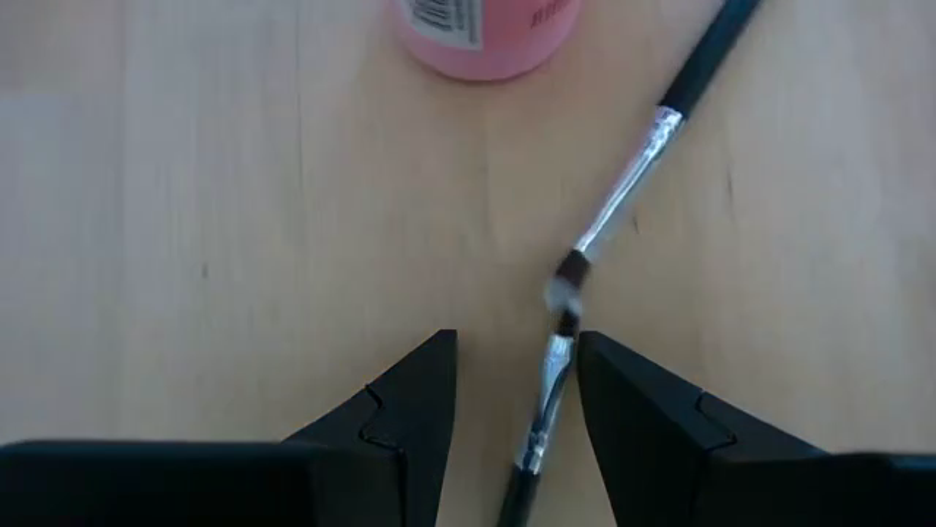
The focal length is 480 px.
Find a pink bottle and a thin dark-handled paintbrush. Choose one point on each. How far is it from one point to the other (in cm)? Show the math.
Pink bottle: pixel (483, 34), depth ≈ 9.6 cm
Thin dark-handled paintbrush: pixel (544, 403), depth ≈ 10.8 cm
Gap in the image plane ≈ 8.0 cm
Depth gap = 10.8 - 9.6 = 1.2 cm
Distance = sqrt(gap in the image plane^2 + depth gap^2) = sqrt(8.0^2 + 1.2^2) = 8.1 cm
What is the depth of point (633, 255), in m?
0.112
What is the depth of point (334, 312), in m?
0.113
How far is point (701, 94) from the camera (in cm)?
11.4
